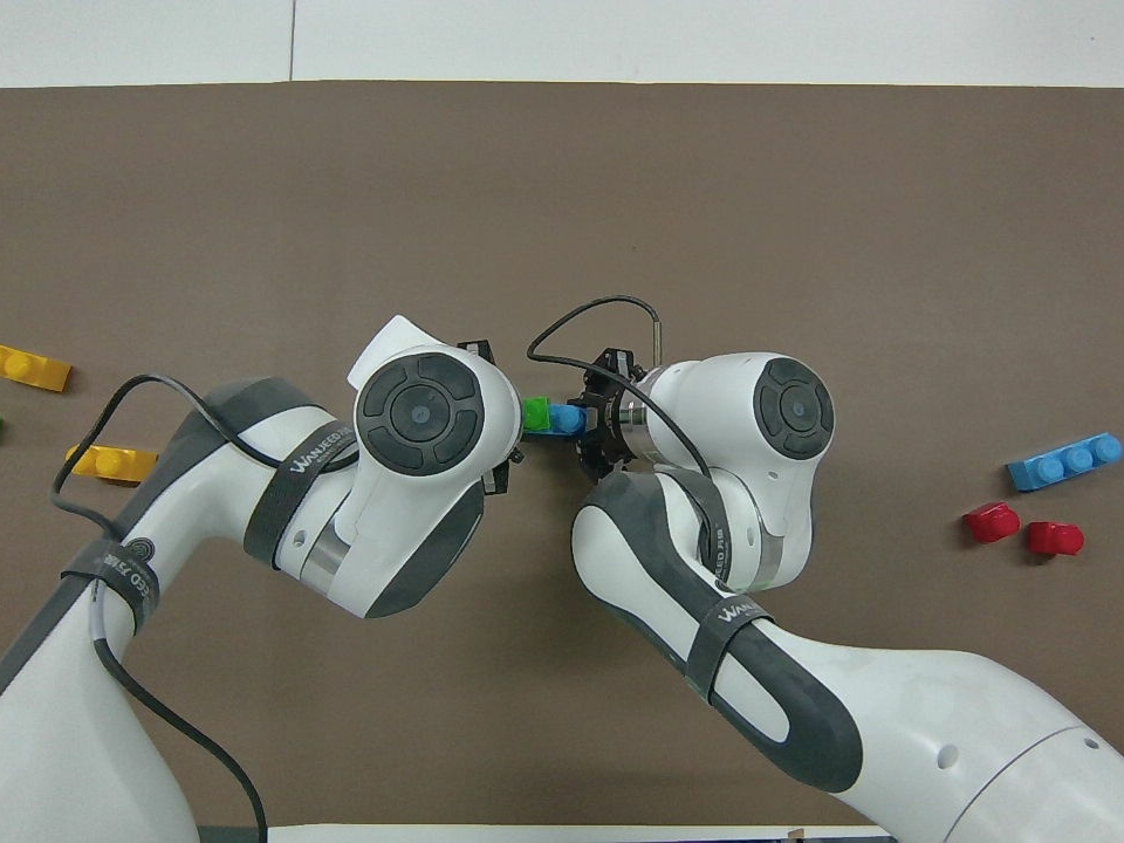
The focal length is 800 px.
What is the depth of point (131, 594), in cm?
41.3
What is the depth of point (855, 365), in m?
0.868
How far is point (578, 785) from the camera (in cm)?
81.4
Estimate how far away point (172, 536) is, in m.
0.439
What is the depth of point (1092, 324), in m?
0.875
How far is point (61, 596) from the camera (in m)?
0.397
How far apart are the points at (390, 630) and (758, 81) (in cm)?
72.1
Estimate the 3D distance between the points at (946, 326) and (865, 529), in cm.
24.0
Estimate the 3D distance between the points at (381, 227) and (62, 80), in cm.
41.0
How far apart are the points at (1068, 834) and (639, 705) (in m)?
0.522
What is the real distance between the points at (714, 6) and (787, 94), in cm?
13.6
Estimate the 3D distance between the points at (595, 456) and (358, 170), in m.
0.420
